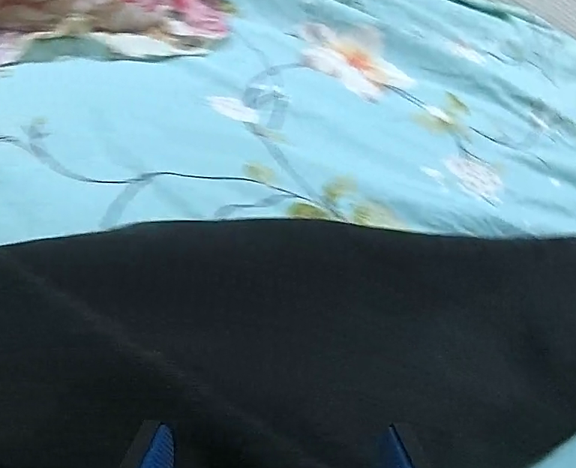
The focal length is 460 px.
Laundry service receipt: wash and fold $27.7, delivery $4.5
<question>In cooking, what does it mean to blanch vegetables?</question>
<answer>Blanching means briefly boiling vegetables and then cooling them quickly in ice water.</answer>
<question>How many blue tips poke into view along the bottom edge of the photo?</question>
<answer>Two blue tips are visible along the bottom edge.</answer>
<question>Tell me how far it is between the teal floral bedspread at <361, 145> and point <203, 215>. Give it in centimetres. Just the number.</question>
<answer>14.3</answer>
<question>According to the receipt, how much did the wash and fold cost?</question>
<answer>The wash and fold cost $27.7.</answer>
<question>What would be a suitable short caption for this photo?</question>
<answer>A piece of dark cloth lies spread across a flowery fabric.</answer>
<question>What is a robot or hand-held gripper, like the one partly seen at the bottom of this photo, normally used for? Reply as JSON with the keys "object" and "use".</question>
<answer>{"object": "gripper", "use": "grasping and moving objects"}</answer>
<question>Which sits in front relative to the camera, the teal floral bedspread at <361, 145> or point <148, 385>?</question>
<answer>point <148, 385></answer>
